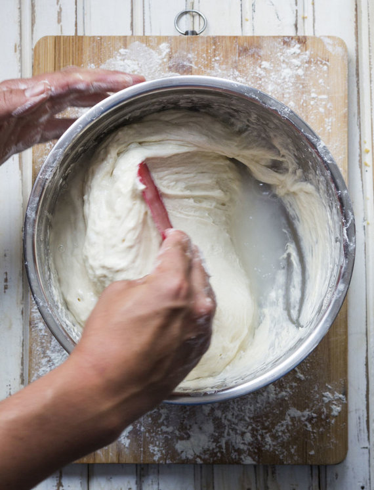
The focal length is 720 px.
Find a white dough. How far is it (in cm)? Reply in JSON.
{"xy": [203, 217], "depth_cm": 70.3}
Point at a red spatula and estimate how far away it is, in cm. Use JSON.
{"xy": [153, 200], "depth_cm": 66.2}
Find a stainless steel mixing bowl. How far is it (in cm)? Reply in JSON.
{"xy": [231, 113], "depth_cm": 64.7}
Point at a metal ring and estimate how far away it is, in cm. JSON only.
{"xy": [191, 12], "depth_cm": 71.4}
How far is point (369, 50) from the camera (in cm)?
71.5
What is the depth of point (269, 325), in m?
0.690
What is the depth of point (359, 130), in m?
0.711
